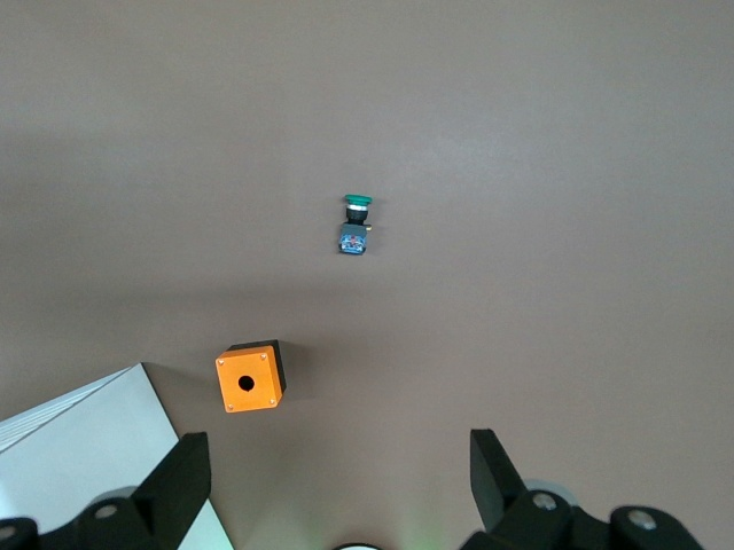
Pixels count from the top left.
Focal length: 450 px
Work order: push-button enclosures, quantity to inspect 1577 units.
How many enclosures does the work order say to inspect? The work order says to inspect 1577 units.
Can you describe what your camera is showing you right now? I see a plain grey-beige surface with a small green-topped part near the middle and an orange box with a dark hole below it to the left. A stack of white sheets or panels sits at the lower left. Two black gripper fingers reach in from the bottom corners.
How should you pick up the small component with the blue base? Gently, gripping it by its sides.
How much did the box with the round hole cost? I can't tell its price from the photo.
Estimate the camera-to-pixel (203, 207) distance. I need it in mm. 622 mm
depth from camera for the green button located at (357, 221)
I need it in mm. 600 mm
